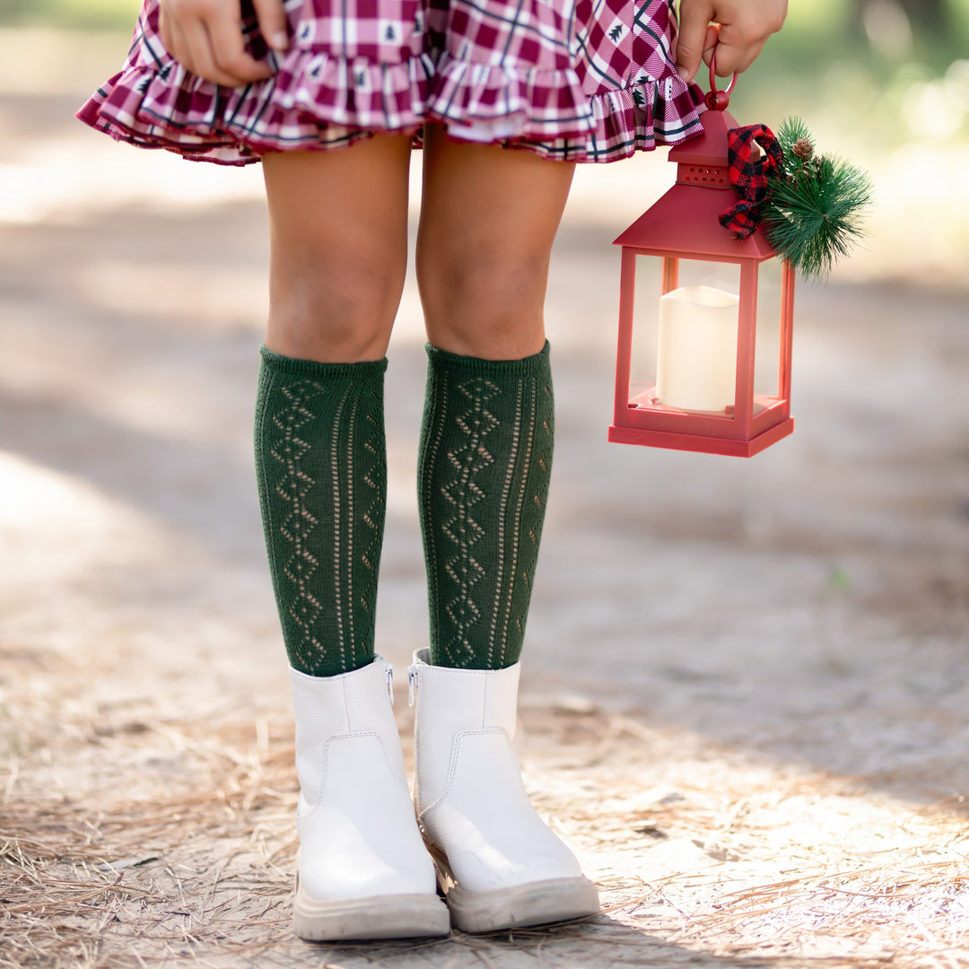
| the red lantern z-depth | 1.30 m |
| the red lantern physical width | 0.12 m |
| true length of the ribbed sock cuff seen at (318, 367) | 0.08 m |
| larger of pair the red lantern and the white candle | The red lantern |
